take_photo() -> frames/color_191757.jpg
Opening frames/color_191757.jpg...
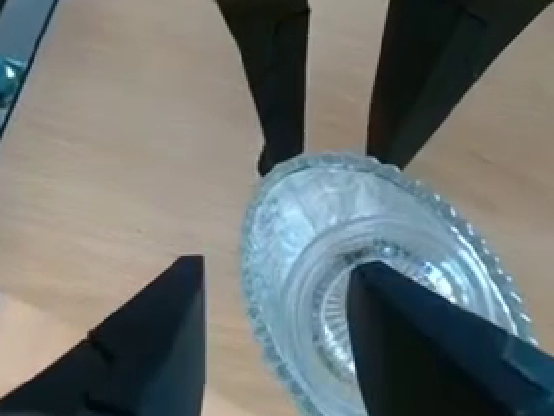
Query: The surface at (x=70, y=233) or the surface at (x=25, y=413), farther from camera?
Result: surface at (x=70, y=233)
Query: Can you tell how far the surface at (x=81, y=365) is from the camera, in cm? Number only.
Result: 6.7
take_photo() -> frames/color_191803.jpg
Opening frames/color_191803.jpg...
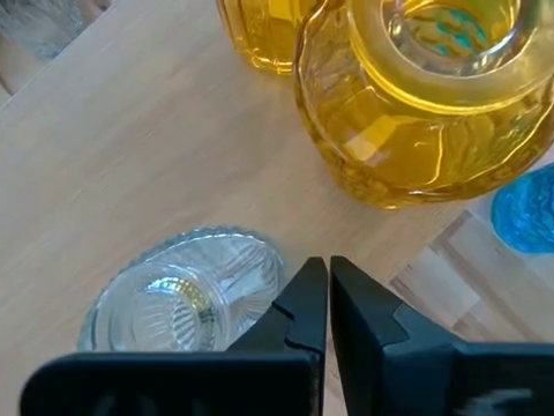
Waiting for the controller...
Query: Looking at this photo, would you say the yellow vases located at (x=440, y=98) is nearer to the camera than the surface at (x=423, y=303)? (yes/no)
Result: Yes
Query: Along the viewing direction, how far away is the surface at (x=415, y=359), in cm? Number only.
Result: 4.9
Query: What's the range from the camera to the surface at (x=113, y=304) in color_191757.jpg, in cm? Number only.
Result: 20.3
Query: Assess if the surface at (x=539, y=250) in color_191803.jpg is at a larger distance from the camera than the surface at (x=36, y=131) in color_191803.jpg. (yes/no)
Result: Yes
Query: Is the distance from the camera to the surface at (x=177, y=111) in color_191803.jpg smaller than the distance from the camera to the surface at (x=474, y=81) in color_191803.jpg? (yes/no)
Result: No
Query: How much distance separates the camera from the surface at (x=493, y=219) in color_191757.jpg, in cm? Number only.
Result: 18.3
